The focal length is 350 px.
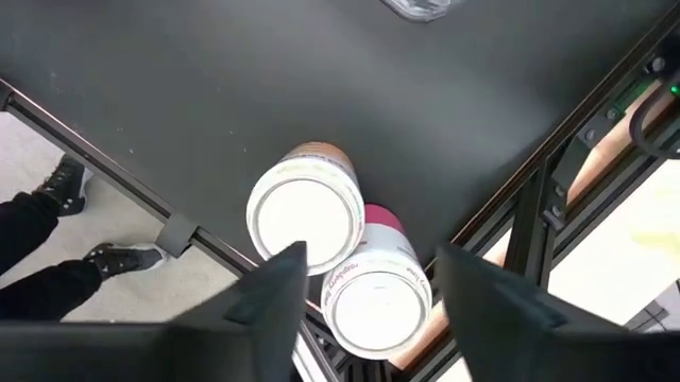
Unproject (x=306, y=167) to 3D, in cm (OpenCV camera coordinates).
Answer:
(-2.0, -1.5, 19.7)

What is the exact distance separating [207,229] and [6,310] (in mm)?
873

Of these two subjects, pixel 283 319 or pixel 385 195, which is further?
pixel 385 195

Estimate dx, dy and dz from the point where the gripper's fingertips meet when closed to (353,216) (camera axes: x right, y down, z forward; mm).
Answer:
(-4, -4, 89)

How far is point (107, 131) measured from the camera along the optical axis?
29.9 cm

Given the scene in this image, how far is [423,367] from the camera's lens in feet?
1.16

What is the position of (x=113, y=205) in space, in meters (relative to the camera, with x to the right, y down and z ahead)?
(-0.800, 0.045, 1.193)

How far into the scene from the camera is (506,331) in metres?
0.07

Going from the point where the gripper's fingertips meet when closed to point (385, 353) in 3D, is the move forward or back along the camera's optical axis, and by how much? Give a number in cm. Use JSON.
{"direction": "forward", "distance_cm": 10.7}

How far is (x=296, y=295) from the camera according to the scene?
0.282 feet

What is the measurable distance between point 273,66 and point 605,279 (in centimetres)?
36.0

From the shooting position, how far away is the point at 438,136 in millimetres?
300

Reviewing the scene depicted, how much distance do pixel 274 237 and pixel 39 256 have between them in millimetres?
1507

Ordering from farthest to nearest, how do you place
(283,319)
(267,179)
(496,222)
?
1. (496,222)
2. (267,179)
3. (283,319)

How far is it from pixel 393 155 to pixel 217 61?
169mm

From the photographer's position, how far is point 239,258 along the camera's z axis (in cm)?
33.2

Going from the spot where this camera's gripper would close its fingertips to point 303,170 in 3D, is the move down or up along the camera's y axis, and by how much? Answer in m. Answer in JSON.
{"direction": "up", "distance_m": 0.031}

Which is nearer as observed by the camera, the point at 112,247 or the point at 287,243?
the point at 287,243

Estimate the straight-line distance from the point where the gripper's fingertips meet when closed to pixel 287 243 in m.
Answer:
0.10

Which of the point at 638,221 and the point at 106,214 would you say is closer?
the point at 638,221

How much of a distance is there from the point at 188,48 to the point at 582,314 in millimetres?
311

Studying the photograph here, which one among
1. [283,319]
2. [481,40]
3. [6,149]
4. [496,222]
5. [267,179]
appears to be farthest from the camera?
[6,149]

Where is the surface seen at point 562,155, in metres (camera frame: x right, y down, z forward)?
(0.175, -0.029, 0.269)

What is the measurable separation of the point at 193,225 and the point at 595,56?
0.38m

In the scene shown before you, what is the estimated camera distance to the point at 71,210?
3.742 ft

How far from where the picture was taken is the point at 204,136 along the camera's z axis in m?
0.30

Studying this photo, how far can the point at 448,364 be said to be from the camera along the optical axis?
0.35m
